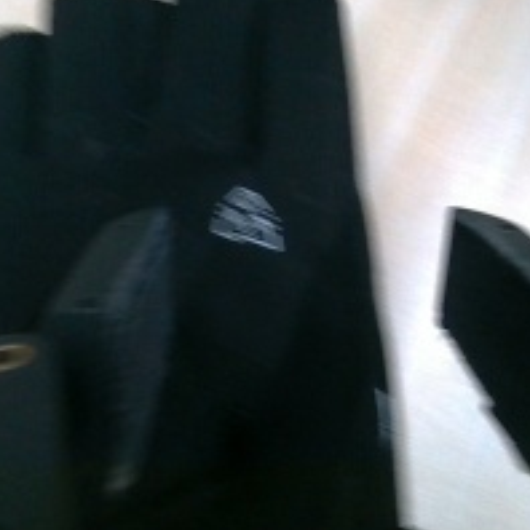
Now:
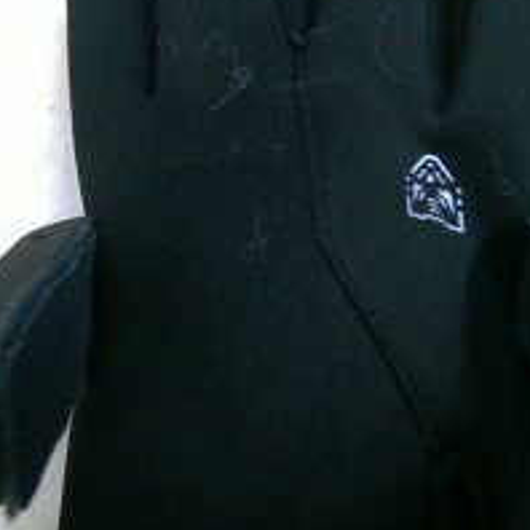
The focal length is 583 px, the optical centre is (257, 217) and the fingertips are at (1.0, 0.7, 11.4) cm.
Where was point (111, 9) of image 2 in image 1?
[17, 96]
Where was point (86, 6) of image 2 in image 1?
out of view
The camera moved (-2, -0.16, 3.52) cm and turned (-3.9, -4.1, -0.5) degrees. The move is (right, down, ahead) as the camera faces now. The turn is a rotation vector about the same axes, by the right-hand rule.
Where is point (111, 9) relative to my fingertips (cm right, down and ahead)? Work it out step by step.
Match in image 1: (17, 96)
Lens distortion: small
With the camera's turn undone = (17, 96) rotated by (3.9, 4.1, 0.5) degrees = (62, 56)
Disparity in x = 62 − 111 = -49 px
Pixels from centre = 62 − 257 = -195 px
Depth = (focal length × move right − pixels from centre × move ahead) ÷ disparity = (583 × (-2) − (-195) × 3.52) ÷ (-49) = (-1166 − (-686.4)) ÷ (-49) = -479.6 ÷ (-49) = 9.8 cm
Right of the camera = (x − centre x) × depth ÷ focal length = (111 − 257) × 9.8 ÷ 583 = -2.5 cm
Down from the camera = (y − centre y) × depth ÷ focal length = (9 − 217) × 9.8 ÷ 583 = -3.5 cm
Offset = (right, down, depth) − fingertips = (-2.5, -3.5, 9.8) − (1.0, 0.7, 11.4) = (-3.5, -4.2, -1.6) cm
Between the fingers? no
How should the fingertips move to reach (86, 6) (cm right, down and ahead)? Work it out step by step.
Match in image 1: out of view, so can't triangulate
Depth ≈ 10.0 cm
Right of the camera = (x − centre x) × depth ÷ focal length = (86 − 257) × 10.0 ÷ 583 = -2.9 cm
Down from the camera = (y − centre y) × depth ÷ focal length = (6 − 217) × 10.0 ÷ 583 = -3.6 cm
Offset = (right, down, depth) − fingertips = (-2.9, -3.6, 10.0) − (1.0, 0.7, 11.4) = (-3.9, -4.3, -1.4) cm
Between the fingers? no
